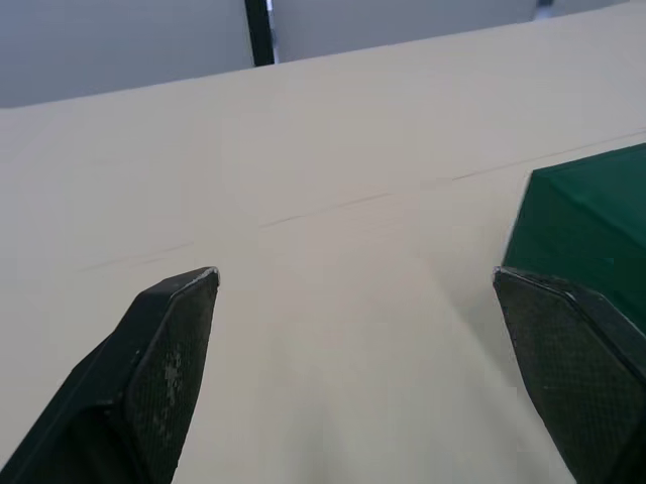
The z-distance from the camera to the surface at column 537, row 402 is 81 mm.
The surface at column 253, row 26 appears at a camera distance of 924 mm.
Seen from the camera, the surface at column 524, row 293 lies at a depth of 86 mm.
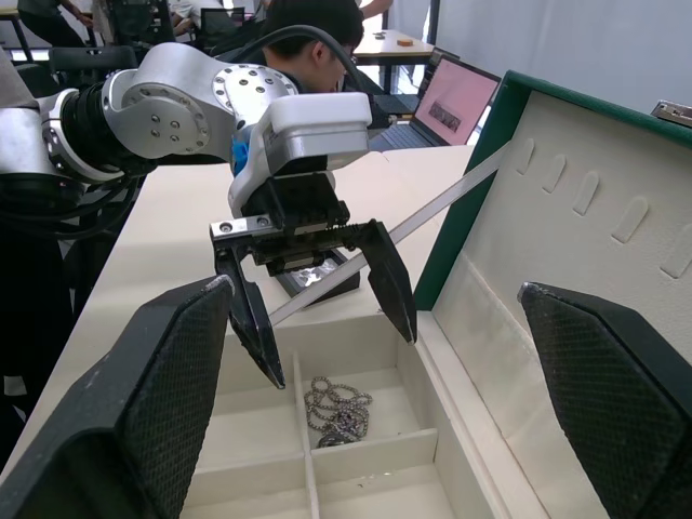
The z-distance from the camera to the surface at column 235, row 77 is 270 mm.
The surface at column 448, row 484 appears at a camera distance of 247 mm.
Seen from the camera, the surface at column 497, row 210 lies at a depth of 272 mm.
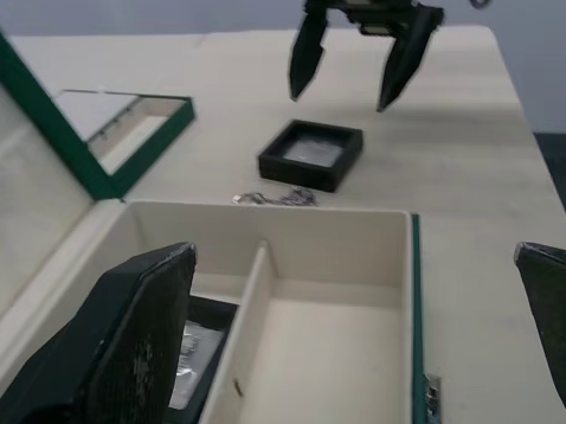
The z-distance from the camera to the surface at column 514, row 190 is 325 mm.
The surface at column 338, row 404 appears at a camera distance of 221 mm.
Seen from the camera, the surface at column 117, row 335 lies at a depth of 65 mm.
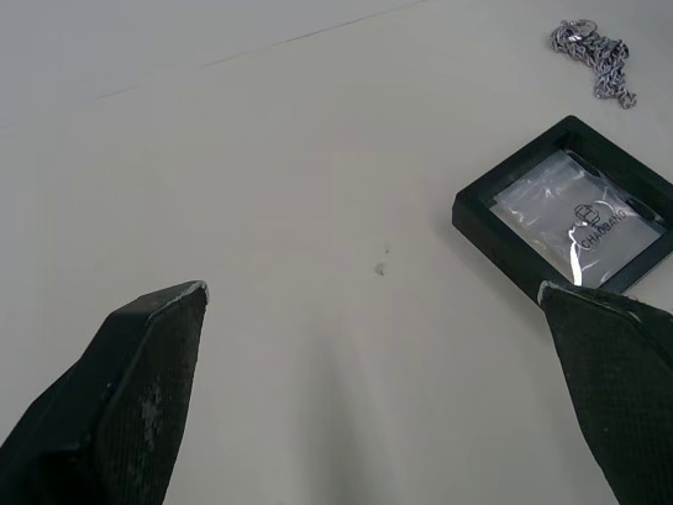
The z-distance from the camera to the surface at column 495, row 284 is 201 mm.
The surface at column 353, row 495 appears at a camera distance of 168 mm.
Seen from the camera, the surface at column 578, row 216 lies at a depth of 208 mm.
